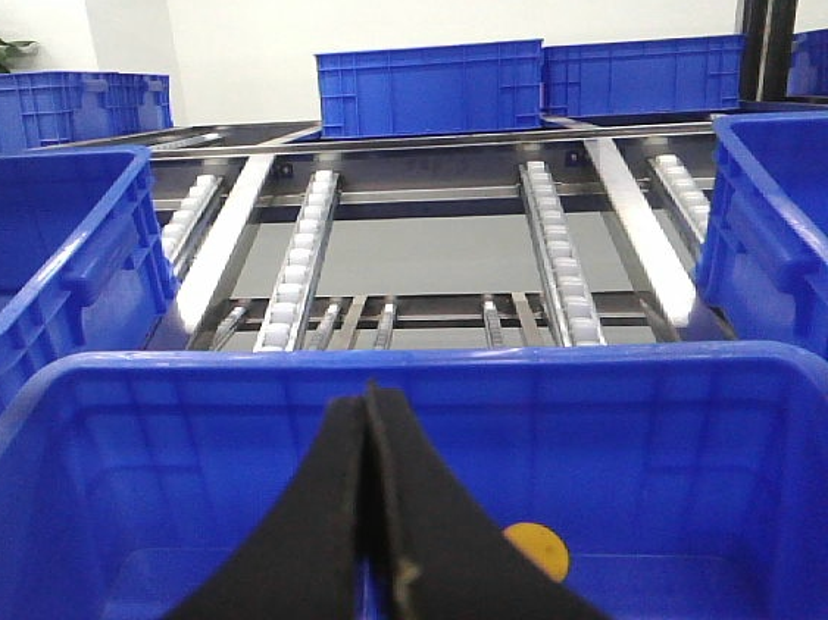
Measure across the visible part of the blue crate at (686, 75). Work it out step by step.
Real size ≈ 16.7 cm
Opposite edges: (642, 41), (646, 113)
Apparent size = √((646 − 642)² + (113 − 41)²) = 72 px
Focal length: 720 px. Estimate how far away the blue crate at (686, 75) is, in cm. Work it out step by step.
Distance from the camera = focal length × real size / apparent size = 720 × 16.7 / 72 = 167.0 cm
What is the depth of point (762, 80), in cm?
175.9
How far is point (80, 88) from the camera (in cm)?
155.5
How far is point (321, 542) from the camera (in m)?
0.07
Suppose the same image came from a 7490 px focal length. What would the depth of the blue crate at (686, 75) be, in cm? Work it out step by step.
Distance from the camera = focal length × real size / apparent size = 7490 × 16.7 / 72 = 1737.3 cm
